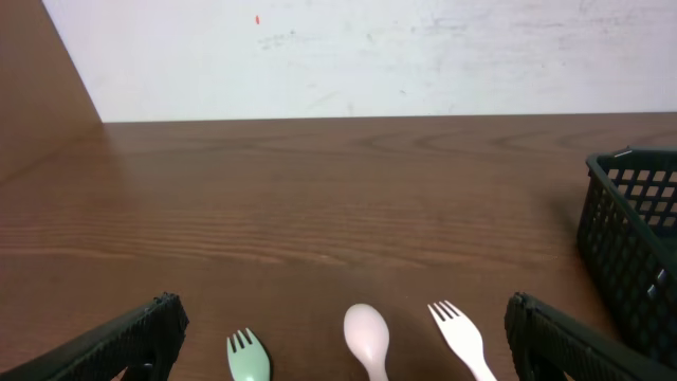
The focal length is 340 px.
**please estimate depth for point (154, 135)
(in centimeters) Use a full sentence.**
Point (154, 135) appears at a camera distance of 59.8cm.

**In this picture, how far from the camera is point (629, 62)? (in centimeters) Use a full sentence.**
Point (629, 62) has a depth from the camera of 51.6cm.

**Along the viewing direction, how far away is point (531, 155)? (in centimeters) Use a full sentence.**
The range from the camera to point (531, 155) is 47.0cm.

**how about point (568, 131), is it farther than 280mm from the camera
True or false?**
True.

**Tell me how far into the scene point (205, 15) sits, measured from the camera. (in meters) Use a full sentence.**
Relative to the camera, point (205, 15) sits at a depth of 0.534m.

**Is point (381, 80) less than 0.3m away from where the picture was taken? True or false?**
False.

